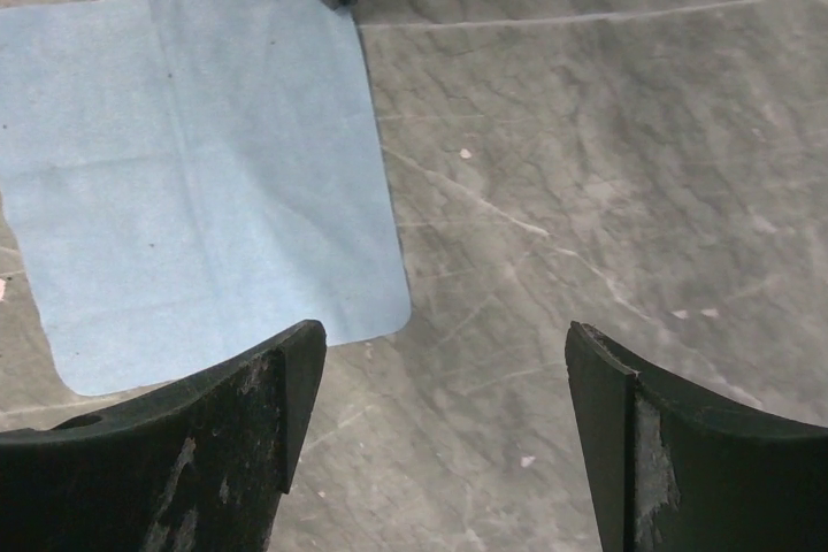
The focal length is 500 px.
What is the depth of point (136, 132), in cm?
18.1
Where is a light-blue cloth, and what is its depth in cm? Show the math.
Position in the image: (178, 123)
Endpoints: (5, 211), (377, 137)
Span in the image = sqrt((377 - 5)^2 + (211 - 137)^2) = 379 px
Actual span ≈ 13.6 cm
Depth = focal length * actual span / span in the image = 500 * 13.6 / 379 = 17.9 cm
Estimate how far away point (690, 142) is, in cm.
21.2
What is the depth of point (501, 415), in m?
0.215
